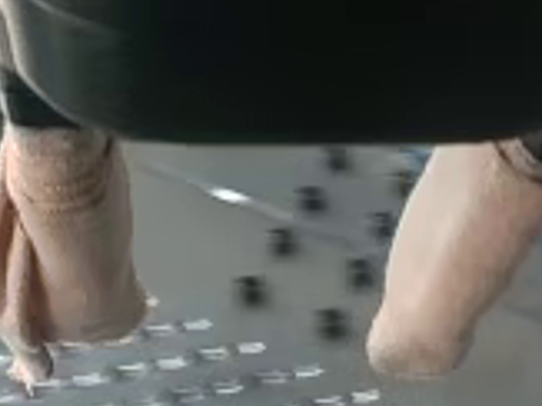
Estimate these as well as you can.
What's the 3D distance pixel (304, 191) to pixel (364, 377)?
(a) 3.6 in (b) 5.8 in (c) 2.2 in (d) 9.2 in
(a) 3.6 in

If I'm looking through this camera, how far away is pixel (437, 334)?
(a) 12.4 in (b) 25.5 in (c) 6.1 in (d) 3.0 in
(c) 6.1 in

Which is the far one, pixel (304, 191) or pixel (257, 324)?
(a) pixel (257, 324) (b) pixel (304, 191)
(b) pixel (304, 191)

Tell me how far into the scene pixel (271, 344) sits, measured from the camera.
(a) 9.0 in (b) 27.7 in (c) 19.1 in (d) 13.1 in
(d) 13.1 in

